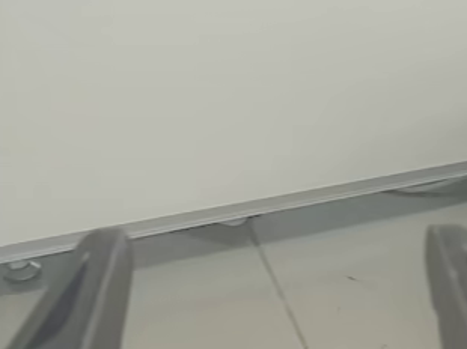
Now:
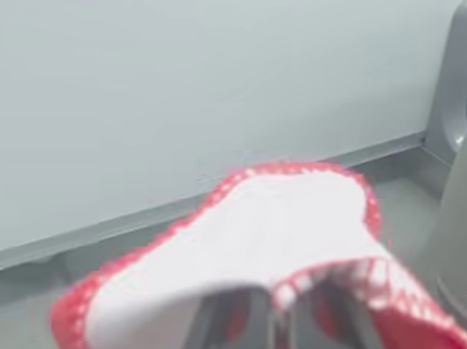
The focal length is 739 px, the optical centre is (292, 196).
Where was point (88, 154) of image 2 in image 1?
[284, 133]
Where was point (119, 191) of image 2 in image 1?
[306, 168]
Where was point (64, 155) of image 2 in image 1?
[265, 133]
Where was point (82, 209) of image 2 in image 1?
[274, 180]
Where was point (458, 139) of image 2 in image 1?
out of view
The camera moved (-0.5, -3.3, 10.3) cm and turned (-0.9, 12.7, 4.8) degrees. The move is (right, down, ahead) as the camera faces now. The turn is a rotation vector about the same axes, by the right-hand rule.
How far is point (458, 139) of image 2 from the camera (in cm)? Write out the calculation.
Match in image 1: out of view, so can't triangulate
Estimated depth ≈ 88.8 cm
